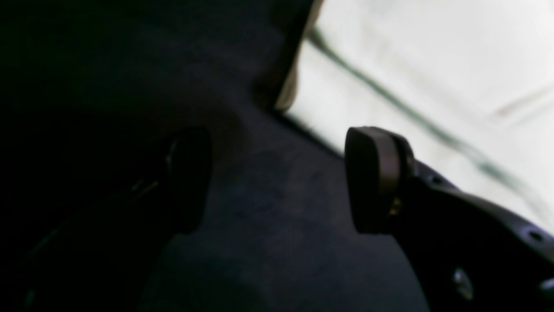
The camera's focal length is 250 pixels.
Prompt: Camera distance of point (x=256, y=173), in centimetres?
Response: Roughly 14.5 centimetres from the viewpoint.

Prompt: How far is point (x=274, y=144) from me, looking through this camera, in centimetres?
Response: Roughly 15.0 centimetres from the viewpoint.

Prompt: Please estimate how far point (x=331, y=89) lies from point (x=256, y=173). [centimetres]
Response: It comes to 7.3 centimetres.

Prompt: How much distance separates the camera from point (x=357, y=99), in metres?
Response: Close to 0.170 metres.

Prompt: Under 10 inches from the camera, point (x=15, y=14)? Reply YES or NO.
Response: YES

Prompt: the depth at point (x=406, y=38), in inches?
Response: Maybe 7.6 inches.

